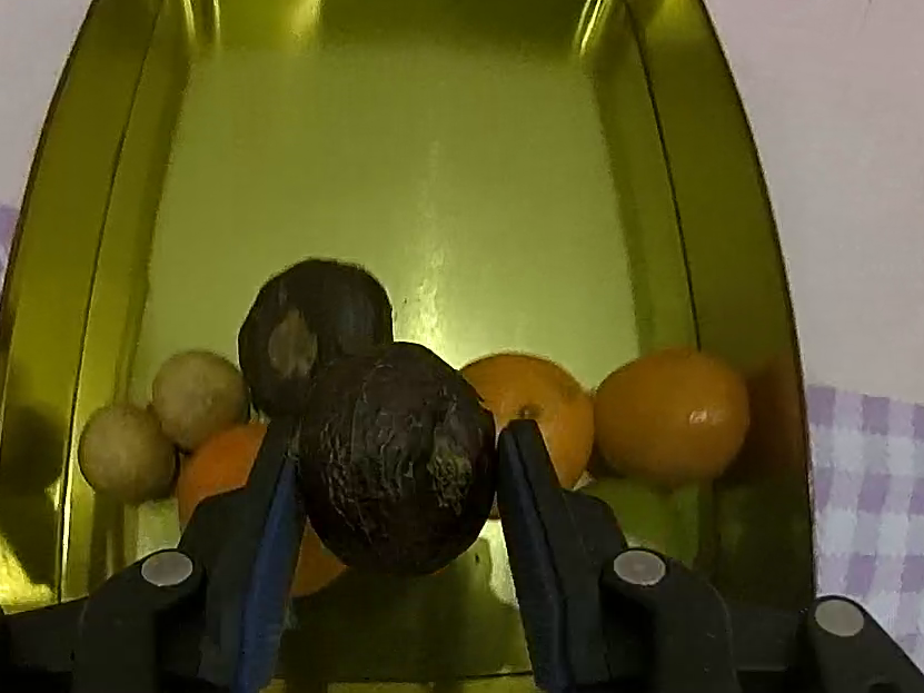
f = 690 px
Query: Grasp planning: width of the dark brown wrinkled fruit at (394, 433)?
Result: Somewhere near 3.1 centimetres.
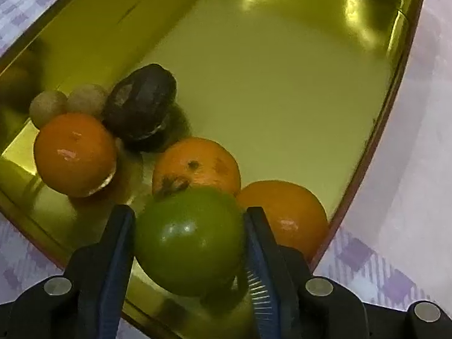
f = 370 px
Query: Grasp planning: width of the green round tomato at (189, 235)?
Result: Somewhere near 3.2 centimetres.
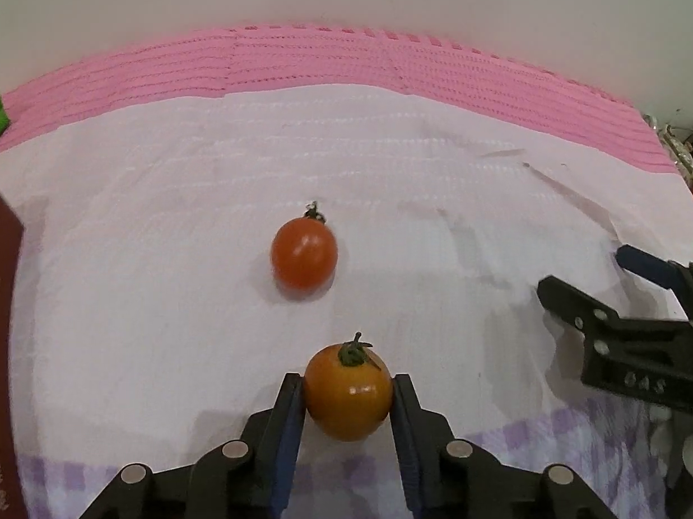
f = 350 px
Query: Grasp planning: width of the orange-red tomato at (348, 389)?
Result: Somewhere near 2.8 centimetres.
